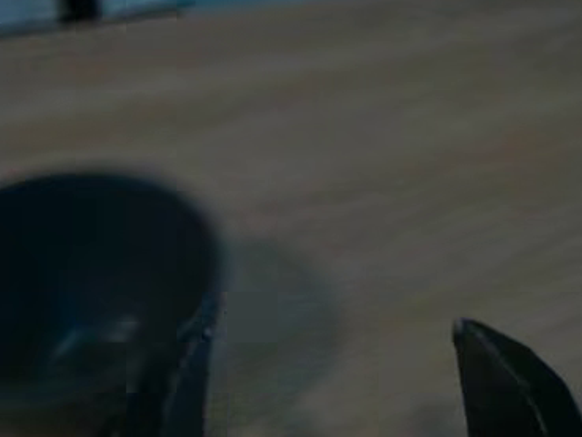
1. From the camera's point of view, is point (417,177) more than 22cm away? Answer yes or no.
yes
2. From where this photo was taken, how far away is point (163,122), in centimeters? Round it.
Its depth is about 37cm.
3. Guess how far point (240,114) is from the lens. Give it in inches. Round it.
15in or so.
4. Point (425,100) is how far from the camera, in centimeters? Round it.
About 40cm from the camera.
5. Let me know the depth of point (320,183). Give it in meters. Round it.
0.33m.
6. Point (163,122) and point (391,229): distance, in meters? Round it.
Just about 0.15m.
